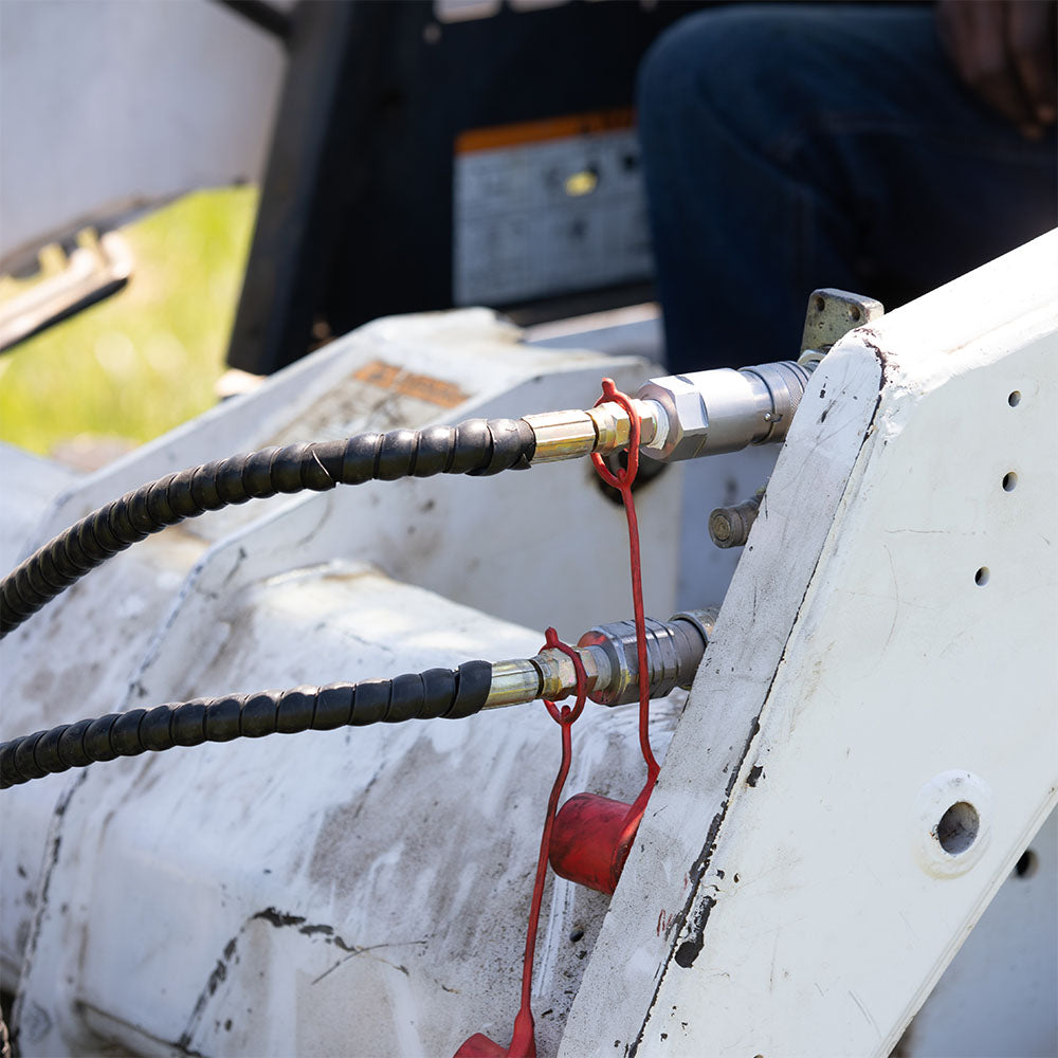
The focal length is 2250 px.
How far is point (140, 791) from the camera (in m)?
1.294
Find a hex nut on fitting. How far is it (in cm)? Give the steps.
Position in the image: (678, 417)
Edges: (669, 376), (688, 458)
Span in the image = √((688 - 669)² + (458 - 376)²) = 84 px
True span ≈ 3.9 cm
Distance = focal length × true span / span in the image = 2250 × 3.9 / 84 = 104.5 cm
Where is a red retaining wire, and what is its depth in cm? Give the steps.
Position in the image: (636, 566)
Edges: (610, 379), (633, 833)
Span in the image = √((633 - 610)² + (833 - 379)²) = 455 px
True span ≈ 20.9 cm
Distance = focal length × true span / span in the image = 2250 × 20.9 / 455 = 103.4 cm
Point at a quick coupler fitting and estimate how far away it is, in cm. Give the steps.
Position in the image: (609, 662)
Edges: (489, 692), (711, 635)
Span in the image = √((711 - 489)² + (692 - 635)²) = 229 px
True span ≈ 10.7 cm
Distance = focal length × true span / span in the image = 2250 × 10.7 / 229 = 105.1 cm
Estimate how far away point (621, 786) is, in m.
1.147
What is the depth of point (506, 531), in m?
1.475
